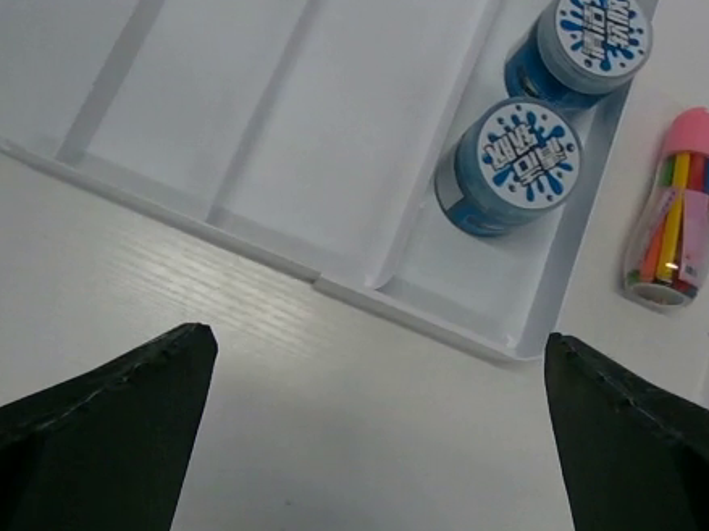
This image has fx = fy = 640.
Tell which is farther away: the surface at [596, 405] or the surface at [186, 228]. surface at [186, 228]
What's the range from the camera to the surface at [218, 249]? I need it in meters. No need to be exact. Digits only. 0.37
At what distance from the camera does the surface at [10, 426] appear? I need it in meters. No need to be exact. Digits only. 0.09
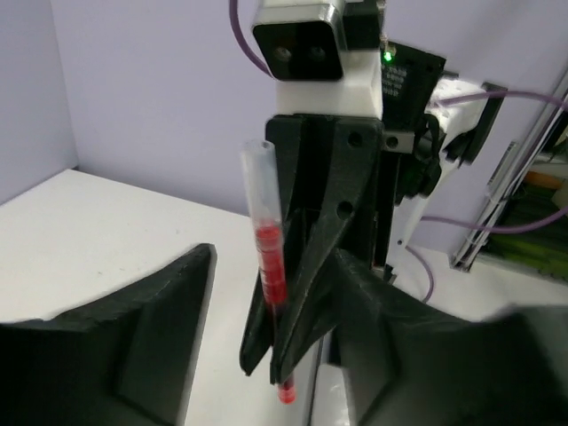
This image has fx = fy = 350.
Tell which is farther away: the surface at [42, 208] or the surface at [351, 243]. surface at [42, 208]
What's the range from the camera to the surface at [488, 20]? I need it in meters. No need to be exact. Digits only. 0.58
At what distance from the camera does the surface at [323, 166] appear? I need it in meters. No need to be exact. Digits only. 0.19
